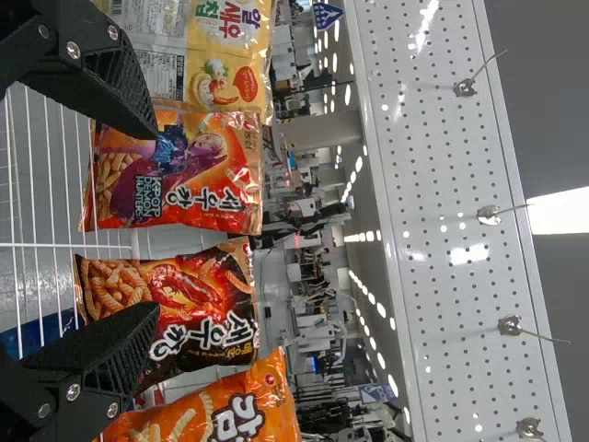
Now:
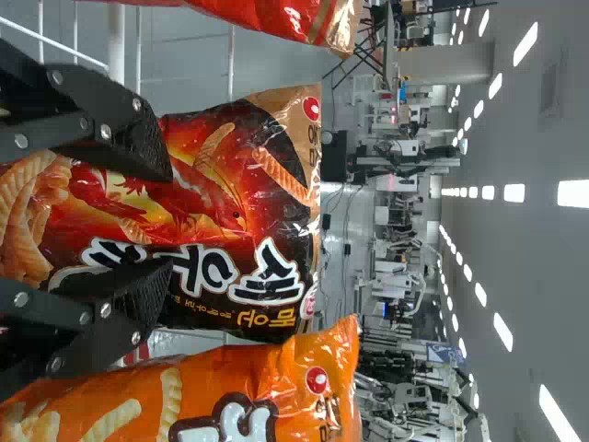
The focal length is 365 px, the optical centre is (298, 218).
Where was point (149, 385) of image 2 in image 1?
[195, 401]
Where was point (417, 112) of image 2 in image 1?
[308, 174]
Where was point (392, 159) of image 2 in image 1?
[293, 222]
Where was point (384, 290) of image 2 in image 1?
[310, 345]
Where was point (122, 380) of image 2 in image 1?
[181, 402]
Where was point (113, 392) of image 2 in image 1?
[179, 407]
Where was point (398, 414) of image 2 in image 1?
out of view
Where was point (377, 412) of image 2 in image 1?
out of view
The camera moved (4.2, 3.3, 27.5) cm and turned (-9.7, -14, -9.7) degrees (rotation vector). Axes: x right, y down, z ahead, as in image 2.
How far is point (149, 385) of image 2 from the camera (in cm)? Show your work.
Same point in image 1: (195, 401)
Lens distortion: small
With the camera's turn undone = (195, 401) rotated by (9.7, 14, 9.7) degrees = (269, 313)
Shift in x = 269 − 149 = 120 px
Pixels from centre = 269 − 298 = -29 px
Depth = (focal length × move right − pixels from centre × move ahead) ÷ shift = (365 × 4.2 − (-29) × 27.5) ÷ 120 = (1533 − (-797.5)) ÷ 120 = 2330.5 ÷ 120 = 19.4 cm
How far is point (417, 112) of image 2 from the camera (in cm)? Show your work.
Same point in image 1: (308, 174)
Lens distortion: small
With the camera's turn undone = (308, 174) rotated by (9.7, 14, 9.7) degrees = (415, 117)
Shift in y = 117 − 112 = 5 px, too small to triangulate
Depth ≈ 594.5 cm
